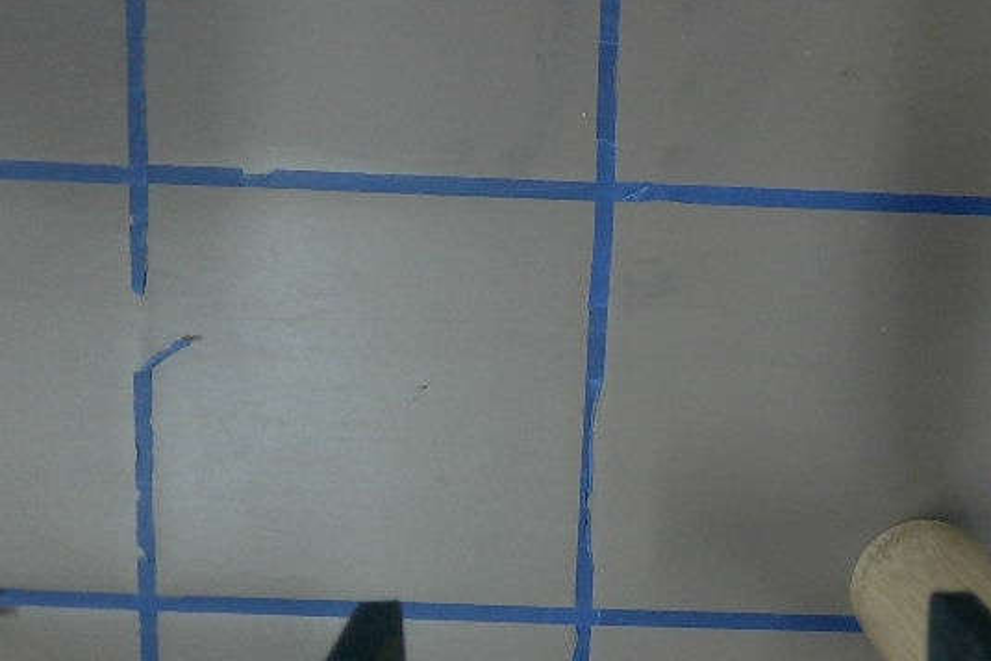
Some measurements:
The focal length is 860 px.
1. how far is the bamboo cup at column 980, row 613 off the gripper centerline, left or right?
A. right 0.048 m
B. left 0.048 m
A.
